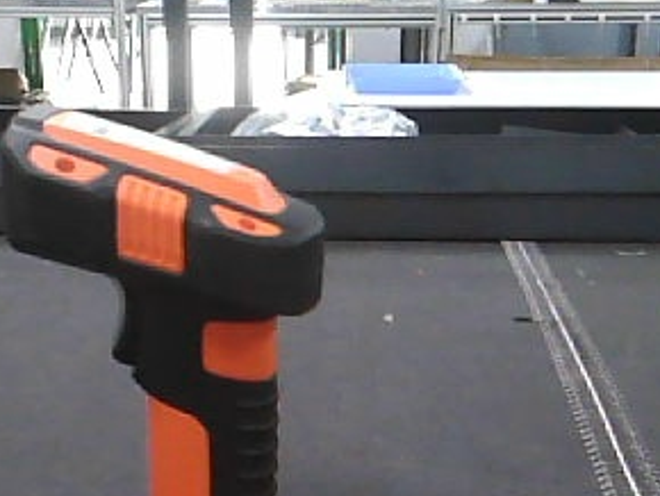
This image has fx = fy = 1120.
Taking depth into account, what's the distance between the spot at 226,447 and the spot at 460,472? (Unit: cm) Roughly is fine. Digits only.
19
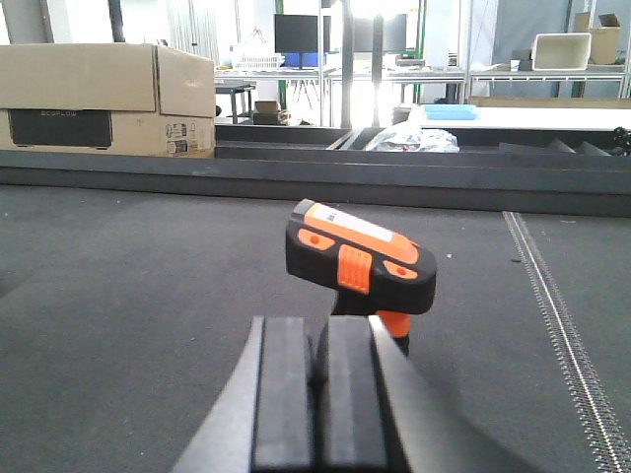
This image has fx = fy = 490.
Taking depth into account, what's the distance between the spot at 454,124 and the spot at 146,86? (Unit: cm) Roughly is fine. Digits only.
139
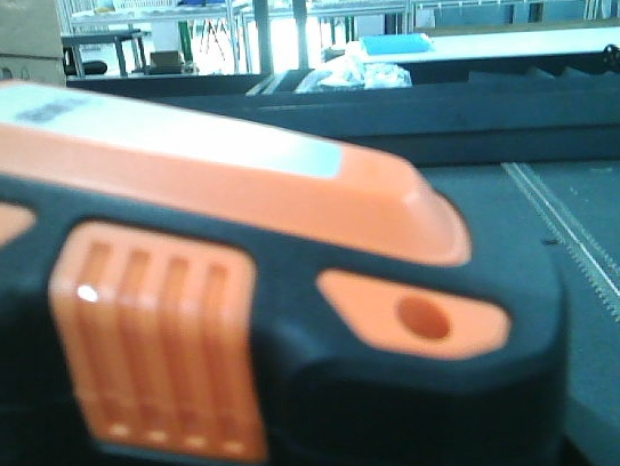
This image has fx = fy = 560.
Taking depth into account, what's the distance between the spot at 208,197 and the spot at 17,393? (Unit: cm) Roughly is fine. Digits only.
3
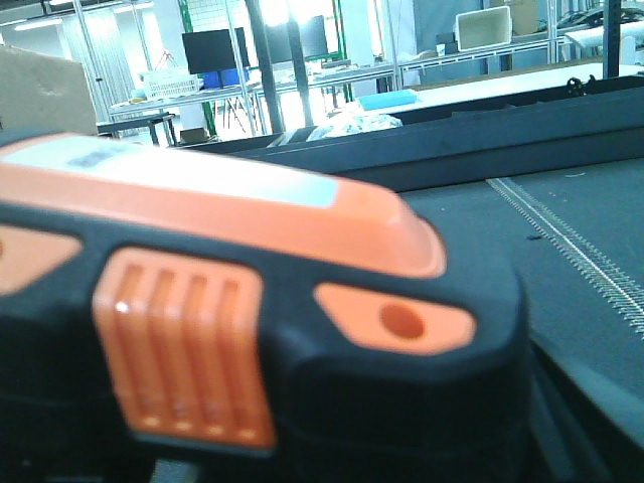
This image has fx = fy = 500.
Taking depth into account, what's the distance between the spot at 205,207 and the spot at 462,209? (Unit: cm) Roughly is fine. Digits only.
53
